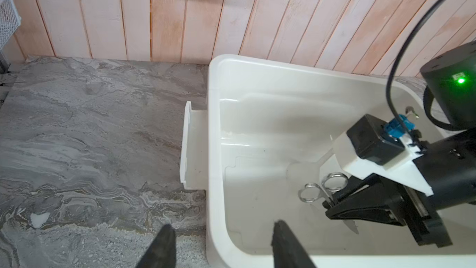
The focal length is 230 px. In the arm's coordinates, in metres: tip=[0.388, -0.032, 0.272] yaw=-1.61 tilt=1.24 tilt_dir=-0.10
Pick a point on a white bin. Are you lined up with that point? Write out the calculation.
White bin: pixel (279, 107)
Going straight down, the gripper lands: below the picture
Offset right in the picture ≈ 0.128 m
Offset up in the picture ≈ 0.230 m
Picture right, in the arm's axes = (cos(yaw), sin(yaw)) = (cos(-1.61), sin(-1.61)) = (-0.039, -0.999)
Picture up, in the arm's axes = (-sin(yaw), cos(yaw)) = (0.999, -0.039)
Move = offset right × picture right + offset up × picture up = 0.128 × (-0.039, -0.999) + 0.230 × (0.999, -0.039) = (0.225, -0.137) m
New position = tip + move = (0.388, -0.032) + (0.225, -0.137) = (0.613, -0.169) m
Length of the move = √(0.225² + (-0.137)²) = 0.263 m
Lined up (within 0.02 m)? 0.263 ≥ 0.02, so no
